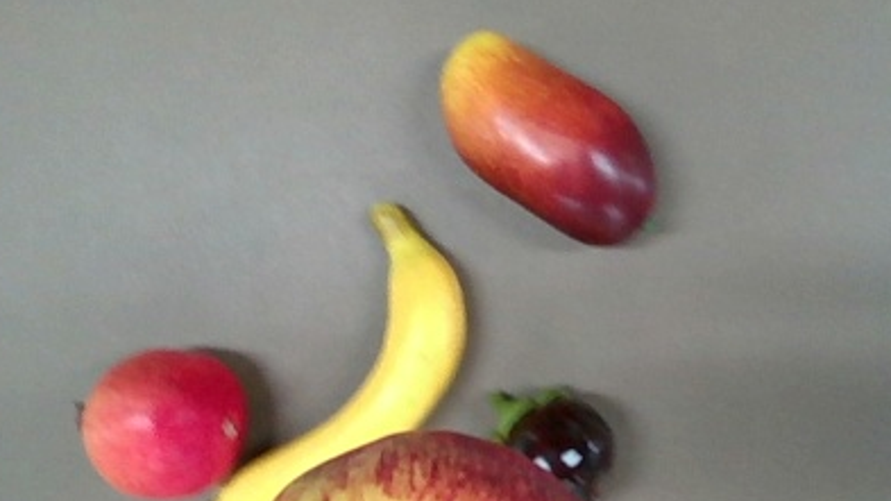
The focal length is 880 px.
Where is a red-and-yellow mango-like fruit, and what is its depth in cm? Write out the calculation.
Position in the image: (531, 125)
Edge pixels: (443, 72), (651, 206)
Size in the image = sqrt((651 - 443)**2 + (206 - 72)**2) = 247 px
Physical size ~ 11.6 cm
Distance = focal length * physical size / size in the image = 880 * 11.6 / 247 = 41.3 cm
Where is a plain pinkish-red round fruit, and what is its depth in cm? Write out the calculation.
Position in the image: (164, 415)
Edge pixels: (80, 423), (245, 423)
Size in the image = 245 - 80 = 165 px
Physical size ~ 7.8 cm
Distance = focal length * physical size / size in the image = 880 * 7.8 / 165 = 41.6 cm
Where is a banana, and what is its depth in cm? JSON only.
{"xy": [425, 329], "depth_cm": 43.2}
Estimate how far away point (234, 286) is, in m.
0.477
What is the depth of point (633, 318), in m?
0.455
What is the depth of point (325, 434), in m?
0.443
